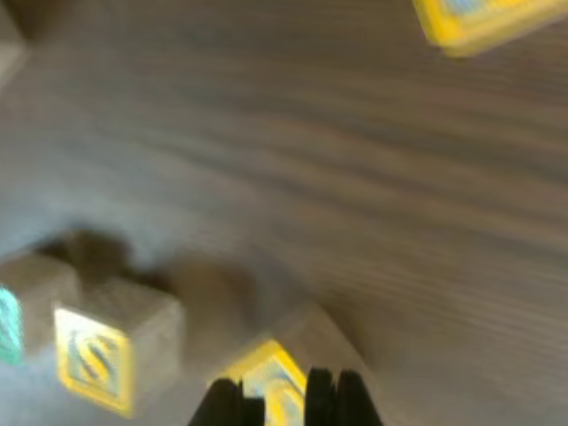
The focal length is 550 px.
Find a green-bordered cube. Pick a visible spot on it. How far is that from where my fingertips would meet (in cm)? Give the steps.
Where the fingertips would meet: pixel (250, 409), depth ≈ 9.5 cm
Green-bordered cube: pixel (12, 287), depth ≈ 19.7 cm
Ahead = object depth − fingertip depth = 19.7 − 9.5 = 10.2 cm
Right of the fingertips ≈ -8.6 cm
Down from the fingertips ≈ -0.6 cm
Straight-line distance = √(ahead² + right² + down²) = √(10.2² + (-8.6)² + (-0.6)²) = 13.4 cm
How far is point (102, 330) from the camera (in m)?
0.177
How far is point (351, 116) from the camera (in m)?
0.156
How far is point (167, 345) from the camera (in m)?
0.197
